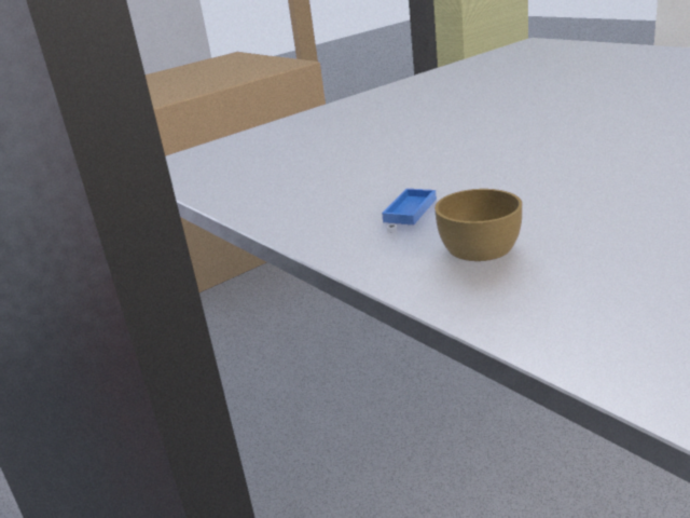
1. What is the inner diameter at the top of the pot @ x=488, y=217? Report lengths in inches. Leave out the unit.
3.7
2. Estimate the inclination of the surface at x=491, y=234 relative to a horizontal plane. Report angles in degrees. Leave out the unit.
86
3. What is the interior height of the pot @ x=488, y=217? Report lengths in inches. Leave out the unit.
1.9
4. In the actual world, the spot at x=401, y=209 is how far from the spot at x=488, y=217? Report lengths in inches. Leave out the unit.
5.5
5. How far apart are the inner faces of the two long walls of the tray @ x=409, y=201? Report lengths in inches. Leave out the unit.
1.5
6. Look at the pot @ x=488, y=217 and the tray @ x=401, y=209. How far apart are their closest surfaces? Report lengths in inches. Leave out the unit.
2.5
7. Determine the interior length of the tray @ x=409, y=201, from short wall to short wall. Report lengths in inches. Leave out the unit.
3.2
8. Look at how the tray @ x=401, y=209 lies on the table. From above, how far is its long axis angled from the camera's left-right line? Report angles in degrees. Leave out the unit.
64
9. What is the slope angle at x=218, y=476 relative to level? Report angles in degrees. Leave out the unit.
90
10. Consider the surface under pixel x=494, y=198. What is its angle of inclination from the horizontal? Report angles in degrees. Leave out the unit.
88
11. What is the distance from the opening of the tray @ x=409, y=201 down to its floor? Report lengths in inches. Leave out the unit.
0.4
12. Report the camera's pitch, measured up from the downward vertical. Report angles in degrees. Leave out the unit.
63
